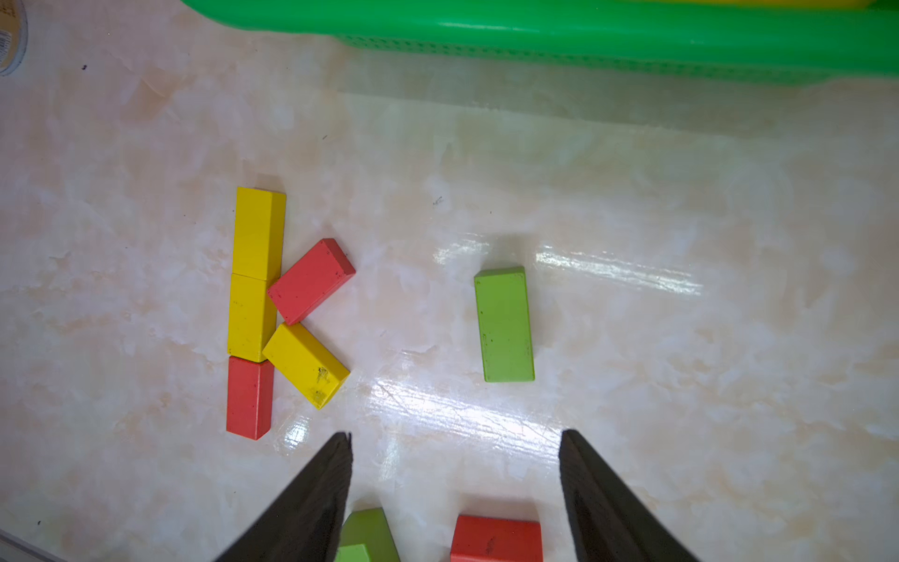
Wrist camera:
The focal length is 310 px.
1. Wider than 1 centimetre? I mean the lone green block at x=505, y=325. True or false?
true
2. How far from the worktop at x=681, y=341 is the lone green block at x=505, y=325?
around 11.3 centimetres
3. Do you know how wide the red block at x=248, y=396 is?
around 3.5 centimetres
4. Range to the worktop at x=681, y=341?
around 19.8 centimetres
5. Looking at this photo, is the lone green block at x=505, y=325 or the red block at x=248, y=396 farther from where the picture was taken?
the red block
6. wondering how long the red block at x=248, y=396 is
around 6.0 centimetres
